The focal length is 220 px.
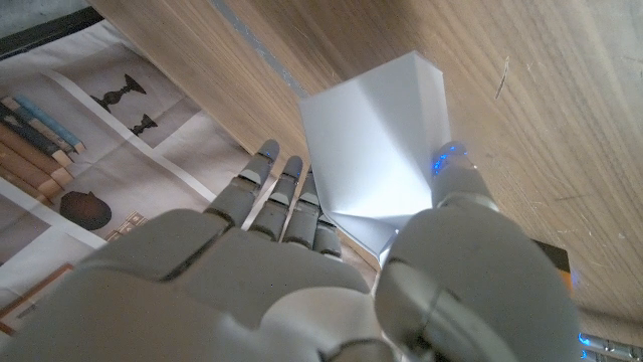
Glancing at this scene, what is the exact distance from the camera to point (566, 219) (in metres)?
0.282

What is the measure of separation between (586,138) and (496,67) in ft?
0.355

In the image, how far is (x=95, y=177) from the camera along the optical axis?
15.51 inches

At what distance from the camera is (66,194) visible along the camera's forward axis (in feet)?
1.216

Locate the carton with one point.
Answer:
(377, 160)

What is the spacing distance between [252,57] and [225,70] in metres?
0.077

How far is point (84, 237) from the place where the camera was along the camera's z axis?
1.203ft

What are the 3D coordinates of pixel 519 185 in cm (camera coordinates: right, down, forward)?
(24.2, -0.4, 27.9)

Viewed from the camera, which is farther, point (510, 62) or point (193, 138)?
point (193, 138)

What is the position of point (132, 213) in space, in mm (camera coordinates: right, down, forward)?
(-349, 41, 406)

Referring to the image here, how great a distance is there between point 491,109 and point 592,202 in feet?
0.517

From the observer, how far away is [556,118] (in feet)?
0.710

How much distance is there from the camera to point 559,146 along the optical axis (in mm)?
231

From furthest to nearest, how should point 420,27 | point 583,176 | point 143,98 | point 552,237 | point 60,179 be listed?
point 143,98, point 60,179, point 552,237, point 583,176, point 420,27

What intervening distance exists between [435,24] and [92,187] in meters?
0.553

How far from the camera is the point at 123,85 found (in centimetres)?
44.0

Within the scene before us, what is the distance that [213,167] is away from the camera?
498 millimetres

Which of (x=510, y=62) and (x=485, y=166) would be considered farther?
(x=485, y=166)
